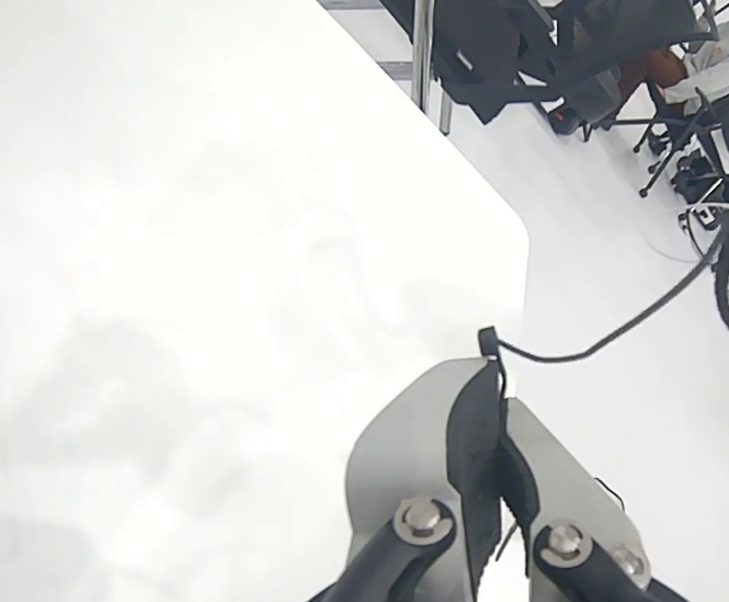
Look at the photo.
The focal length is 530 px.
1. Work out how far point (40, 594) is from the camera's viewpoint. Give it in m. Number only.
0.229
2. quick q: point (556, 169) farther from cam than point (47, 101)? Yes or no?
yes
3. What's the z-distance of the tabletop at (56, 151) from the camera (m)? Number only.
0.329
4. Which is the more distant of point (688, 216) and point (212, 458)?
point (688, 216)
